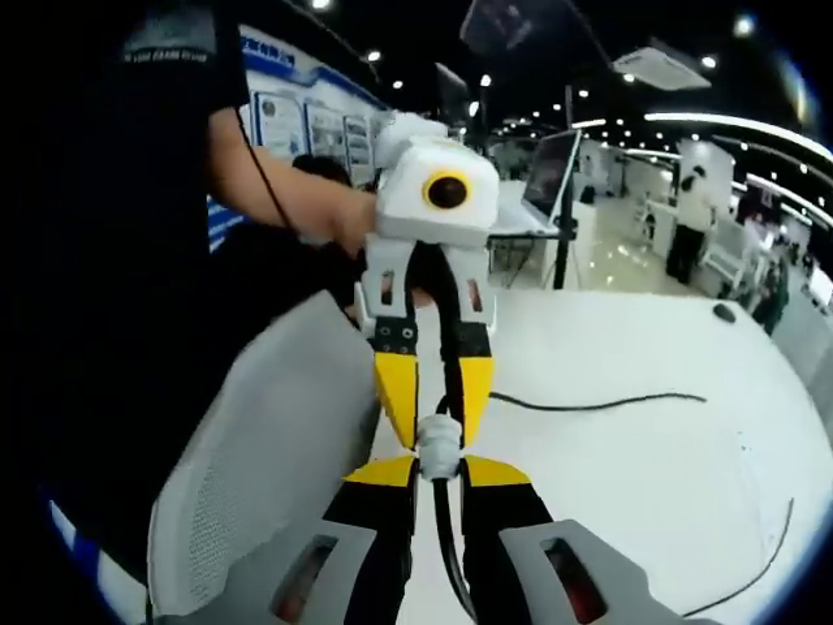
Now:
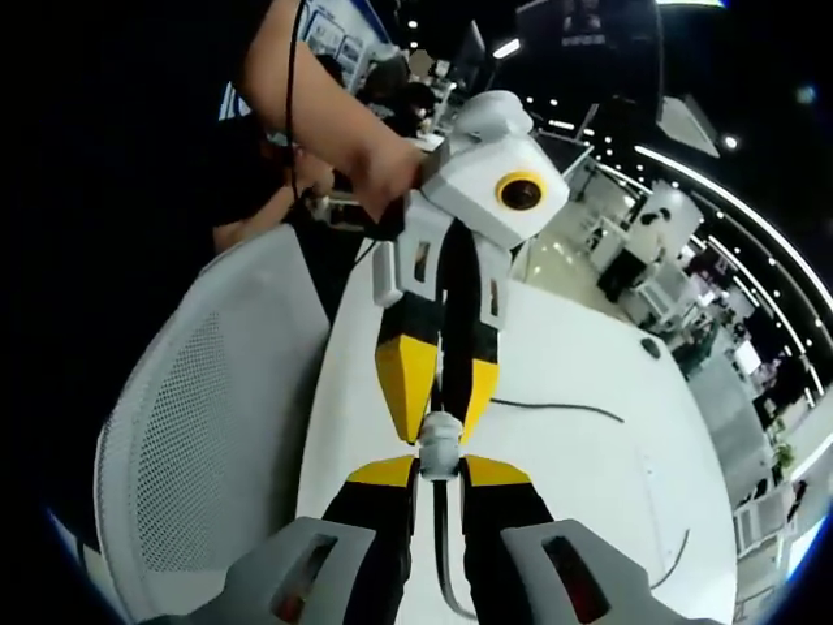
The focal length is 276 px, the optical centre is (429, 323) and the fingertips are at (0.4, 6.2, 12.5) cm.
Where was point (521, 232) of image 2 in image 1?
[473, 225]
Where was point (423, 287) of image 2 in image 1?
[392, 308]
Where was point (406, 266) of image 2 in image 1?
[374, 296]
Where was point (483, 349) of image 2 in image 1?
[470, 347]
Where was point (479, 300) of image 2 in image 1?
[458, 302]
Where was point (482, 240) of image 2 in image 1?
[449, 248]
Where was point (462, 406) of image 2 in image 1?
[459, 406]
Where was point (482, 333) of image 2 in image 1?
[466, 332]
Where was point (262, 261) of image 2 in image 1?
[302, 329]
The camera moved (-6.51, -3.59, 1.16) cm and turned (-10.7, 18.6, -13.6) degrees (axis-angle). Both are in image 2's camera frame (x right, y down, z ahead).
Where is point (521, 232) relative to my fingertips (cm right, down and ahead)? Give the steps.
In image 1: (473, 225)
Lens distortion: small
Corrected for the turn = (473, 225) rotated by (10.7, -18.6, 13.6) degrees = (413, 168)
Shift in x = 413 - 521 = -108 px
Pixels from centre = 413 - 429 = -16 px
Depth = (focal length * move right - pixels from centre * move ahead) / shift = (276 * (-6.51) - (-16) * 1.16) / (-108) = (-1796.76 - (-18.56)) / (-108) = -1778.2 / (-108) = 16.5 cm
Right of the camera ~ 6.0 cm
Down from the camera ~ -5.9 cm
From the fingertips = (right, down, depth) - fingertips = (6.0, -5.9, 16.5) - (0.4, 6.2, 12.5) = (5.6, -12.1, 4.0) cm
Between the fingers? no
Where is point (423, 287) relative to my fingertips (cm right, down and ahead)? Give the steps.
In image 1: (392, 308)
Lens distortion: small
Corrected for the turn = (392, 308) rotated by (10.7, -18.6, 13.6) degrees = (303, 230)
Shift in x = 303 - 423 = -120 px
Pixels from centre = 303 - 429 = -126 px
Depth = (focal length * move right - pixels from centre * move ahead) / shift = (276 * (-6.51) - (-126) * 1.16) / (-120) = (-1796.76 - (-146.16)) / (-120) = -1650.6 / (-120) = 13.8 cm
Right of the camera = (x - centre x) * depth / focal length = (423 - 429) * 13.8 / 276 = -0.3 cm
Down from the camera = (y - centre y) * depth / focal length = (287 - 323) * 13.8 / 276 = -1.8 cm
From the fingertips = (right, down, depth) - fingertips = (-0.3, -1.8, 13.8) - (0.4, 6.2, 12.5) = (-0.7, -8.0, 1.3) cm
Between the fingers? no
